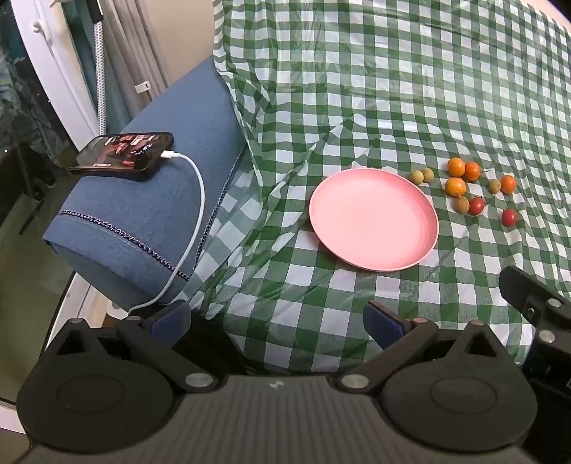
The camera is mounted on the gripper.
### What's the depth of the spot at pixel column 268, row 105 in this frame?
Close to 53.0cm.

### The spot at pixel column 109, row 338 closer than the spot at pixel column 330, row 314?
yes

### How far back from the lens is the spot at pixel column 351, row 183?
Maybe 41.8cm.

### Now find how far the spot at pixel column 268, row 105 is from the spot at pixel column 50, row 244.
Approximately 49.1cm.

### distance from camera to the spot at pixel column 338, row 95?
Roughly 54.2cm.

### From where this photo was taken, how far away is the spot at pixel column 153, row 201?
Looks like 26.7cm.

